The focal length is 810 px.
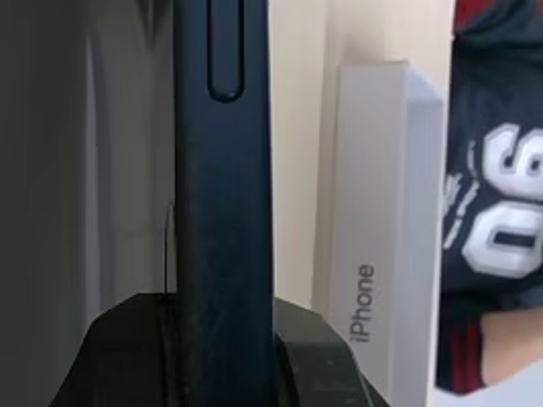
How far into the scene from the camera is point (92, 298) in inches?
5.30

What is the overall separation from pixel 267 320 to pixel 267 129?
1.7cm

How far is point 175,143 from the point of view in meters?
0.07

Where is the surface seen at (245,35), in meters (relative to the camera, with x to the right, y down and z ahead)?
(-0.003, -0.015, 0.073)

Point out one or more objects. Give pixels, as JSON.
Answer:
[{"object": "lid", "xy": [381, 226]}]

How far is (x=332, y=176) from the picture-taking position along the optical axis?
0.33 metres

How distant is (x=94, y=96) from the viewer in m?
0.13

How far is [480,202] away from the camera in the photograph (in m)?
1.04

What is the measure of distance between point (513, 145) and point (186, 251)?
1.01m

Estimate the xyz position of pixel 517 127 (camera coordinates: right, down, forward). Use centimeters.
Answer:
(29.0, -9.0, 103.8)

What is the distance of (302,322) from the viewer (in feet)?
0.27

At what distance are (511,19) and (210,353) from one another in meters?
1.01

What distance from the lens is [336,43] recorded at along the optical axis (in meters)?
0.33

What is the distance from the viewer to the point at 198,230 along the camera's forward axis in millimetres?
71
